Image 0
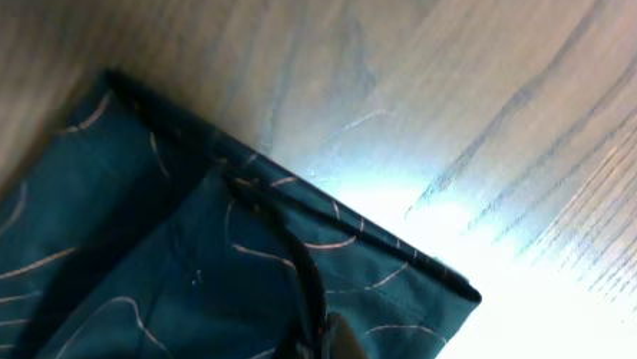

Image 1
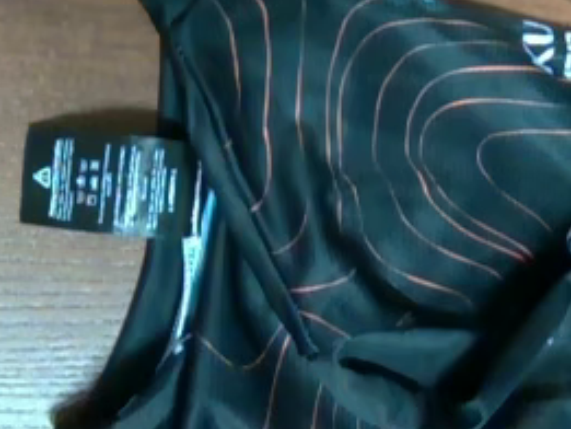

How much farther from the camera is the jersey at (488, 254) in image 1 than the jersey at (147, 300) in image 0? 7.4 cm
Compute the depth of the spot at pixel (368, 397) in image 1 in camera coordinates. ~22.6 cm
